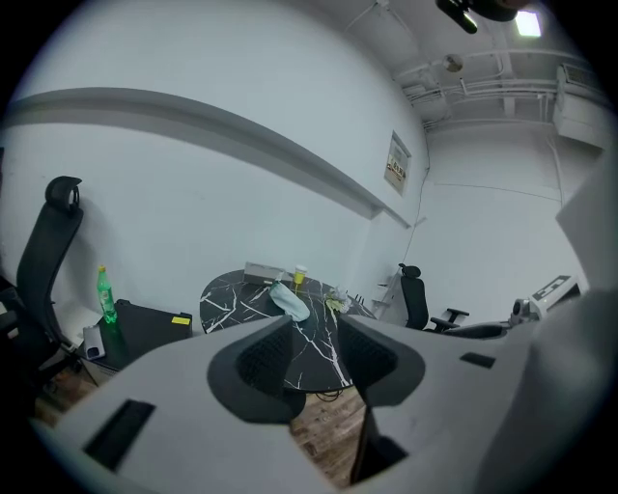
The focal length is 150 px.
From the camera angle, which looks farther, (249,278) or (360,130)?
(360,130)

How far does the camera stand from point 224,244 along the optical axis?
2.494ft

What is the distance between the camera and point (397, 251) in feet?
5.414

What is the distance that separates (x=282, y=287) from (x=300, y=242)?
541 mm

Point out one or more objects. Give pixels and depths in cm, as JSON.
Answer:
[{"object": "pouch", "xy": [290, 300], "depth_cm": 50.4}]

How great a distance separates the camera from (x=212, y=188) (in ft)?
2.173

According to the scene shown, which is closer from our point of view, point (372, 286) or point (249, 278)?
point (249, 278)

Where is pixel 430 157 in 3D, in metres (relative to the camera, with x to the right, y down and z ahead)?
(1.683, -1.256, 1.552)

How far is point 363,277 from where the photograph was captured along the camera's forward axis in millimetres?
1393

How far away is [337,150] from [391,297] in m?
1.688

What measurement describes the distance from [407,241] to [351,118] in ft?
5.274

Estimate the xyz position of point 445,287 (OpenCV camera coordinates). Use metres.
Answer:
(1.495, 0.466, 1.263)

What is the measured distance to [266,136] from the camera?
26.65 inches

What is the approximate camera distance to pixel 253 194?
2.576 feet

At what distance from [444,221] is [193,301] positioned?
2.483 metres

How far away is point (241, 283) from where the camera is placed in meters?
0.637

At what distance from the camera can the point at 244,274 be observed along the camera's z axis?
2.100ft
